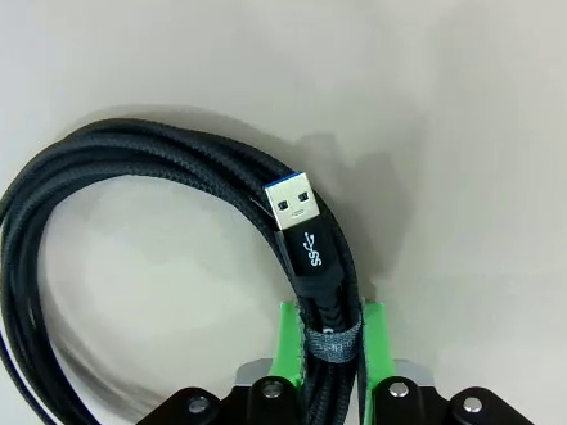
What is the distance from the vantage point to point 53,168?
144 millimetres

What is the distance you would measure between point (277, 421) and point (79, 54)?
122mm

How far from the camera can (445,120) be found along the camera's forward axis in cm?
12.7

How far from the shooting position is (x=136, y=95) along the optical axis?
137 millimetres

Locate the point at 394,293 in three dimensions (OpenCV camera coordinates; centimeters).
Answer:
(3.7, 2.7, 15.0)

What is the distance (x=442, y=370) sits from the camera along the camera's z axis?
160mm

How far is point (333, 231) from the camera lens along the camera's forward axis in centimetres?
13.5

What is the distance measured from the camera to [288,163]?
138 millimetres

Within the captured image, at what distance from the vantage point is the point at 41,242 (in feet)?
0.535

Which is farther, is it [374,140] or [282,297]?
[282,297]

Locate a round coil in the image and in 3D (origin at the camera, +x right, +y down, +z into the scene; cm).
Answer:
[160,144], at (-3.7, -2.0, 13.3)

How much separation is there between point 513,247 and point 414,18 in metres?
0.079

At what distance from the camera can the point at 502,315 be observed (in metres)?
0.148

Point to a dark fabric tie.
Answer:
(332, 343)

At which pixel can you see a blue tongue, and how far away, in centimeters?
(284, 179), 12.6 centimeters

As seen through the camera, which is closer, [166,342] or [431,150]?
[431,150]

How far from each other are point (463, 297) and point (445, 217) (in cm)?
3.1

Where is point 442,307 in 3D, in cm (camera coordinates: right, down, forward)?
(5.4, 3.2, 15.0)

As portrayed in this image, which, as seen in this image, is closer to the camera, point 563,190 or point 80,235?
point 563,190
